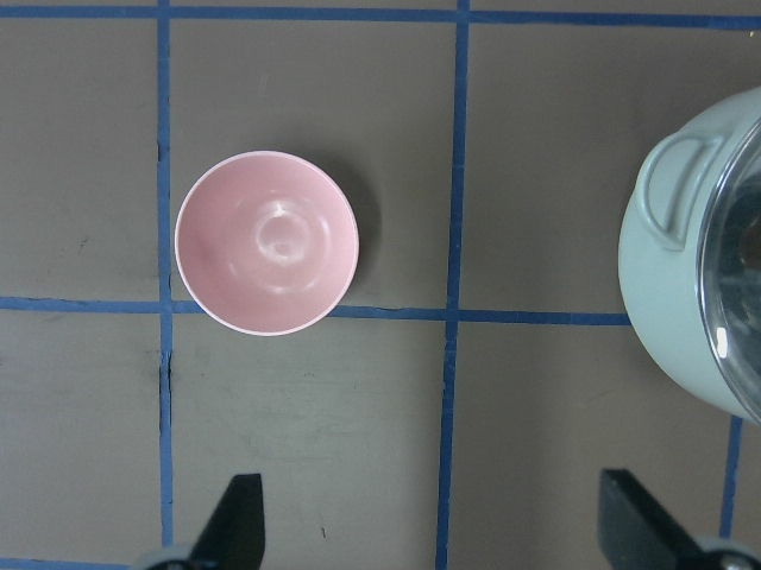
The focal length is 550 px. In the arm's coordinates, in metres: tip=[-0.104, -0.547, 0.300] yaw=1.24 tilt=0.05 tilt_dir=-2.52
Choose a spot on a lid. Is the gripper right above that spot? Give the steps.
Lid: at (730, 258)
Spot straight below the gripper: (412, 328)
Error right in the image ≈ 0.233 m
Error up in the image ≈ 0.058 m
Image right, in the arm's axes = (cos(yaw), sin(yaw)) = (cos(1.24), sin(1.24)) = (0.325, 0.946)
Image up, in the arm's axes = (-sin(yaw), cos(yaw)) = (-0.946, 0.325)
Move = error right · image right + error up · image up = 0.233 · (0.325, 0.946) + 0.058 · (-0.946, 0.325) = (0.021, 0.239) m
Goal = tip + move = (-0.104, -0.547) + (0.021, 0.239) = (-0.083, -0.308) m
Length of the move = √(0.021² + 0.239²) = 0.240 m
Lined up (within 0.02 m)? 0.240 ≥ 0.02, so no
